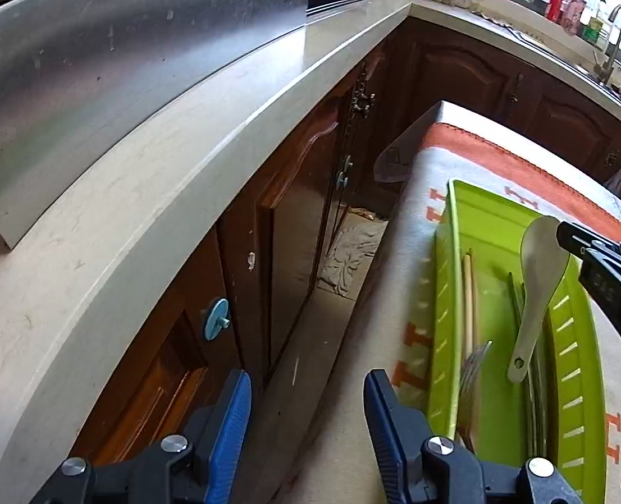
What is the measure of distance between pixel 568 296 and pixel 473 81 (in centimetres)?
77.2

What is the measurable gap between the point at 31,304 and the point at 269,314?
0.40m

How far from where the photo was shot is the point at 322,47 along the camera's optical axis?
10.48 inches

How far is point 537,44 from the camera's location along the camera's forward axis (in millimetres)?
872

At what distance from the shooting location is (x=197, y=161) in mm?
139

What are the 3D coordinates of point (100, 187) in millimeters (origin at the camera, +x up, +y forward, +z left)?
(30, 126, 88)

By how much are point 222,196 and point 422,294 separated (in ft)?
0.48

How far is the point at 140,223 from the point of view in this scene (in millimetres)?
114

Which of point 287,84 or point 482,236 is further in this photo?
point 482,236

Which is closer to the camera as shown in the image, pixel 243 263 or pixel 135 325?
pixel 135 325

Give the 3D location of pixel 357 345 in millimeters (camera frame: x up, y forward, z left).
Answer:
(-57, 204, -29)

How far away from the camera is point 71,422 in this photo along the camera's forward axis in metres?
0.09

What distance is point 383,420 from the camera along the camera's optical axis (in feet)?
0.29

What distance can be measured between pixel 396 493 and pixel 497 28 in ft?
3.55

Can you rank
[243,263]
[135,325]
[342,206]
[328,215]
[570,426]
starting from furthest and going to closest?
[342,206], [328,215], [243,263], [570,426], [135,325]

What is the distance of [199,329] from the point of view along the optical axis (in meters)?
0.24

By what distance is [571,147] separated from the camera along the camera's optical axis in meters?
0.74
